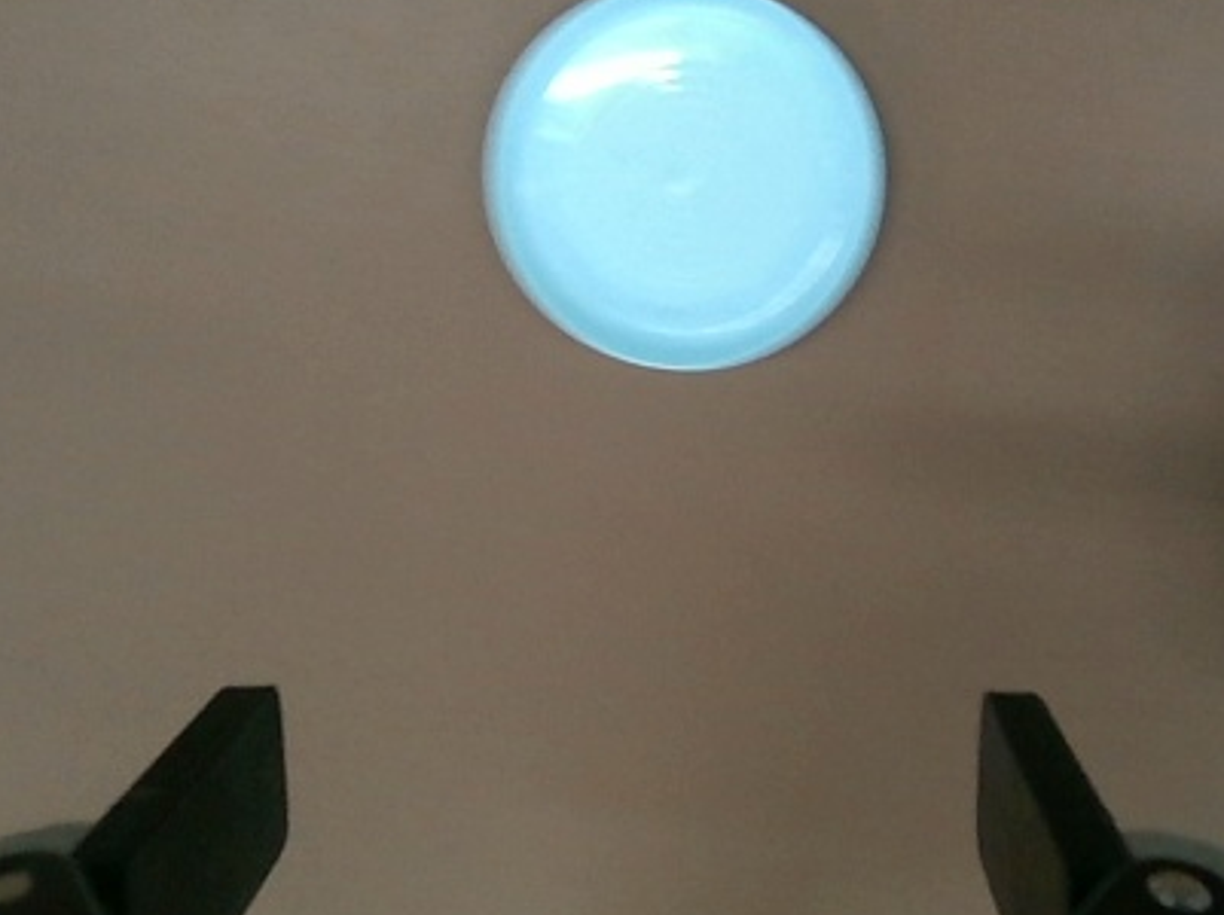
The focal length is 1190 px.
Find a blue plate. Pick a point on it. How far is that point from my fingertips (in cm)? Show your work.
Where the fingertips would meet: pixel (631, 755), depth ≈ 16.4 cm
Blue plate: pixel (688, 175), depth ≈ 57.7 cm
Ahead = object depth - fingertip depth = 57.7 - 16.4 = 41.3 cm
Right of the fingertips ≈ 0.2 cm
Down from the fingertips ≈ -12.7 cm
Distance = sqrt(ahead^2 + right^2 + down^2) = sqrt(41.3^2 + 0.2^2 + (-12.7)^2) = 43.2 cm
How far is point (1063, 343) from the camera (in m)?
0.581
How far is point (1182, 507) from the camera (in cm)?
58.8
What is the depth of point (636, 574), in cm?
61.6
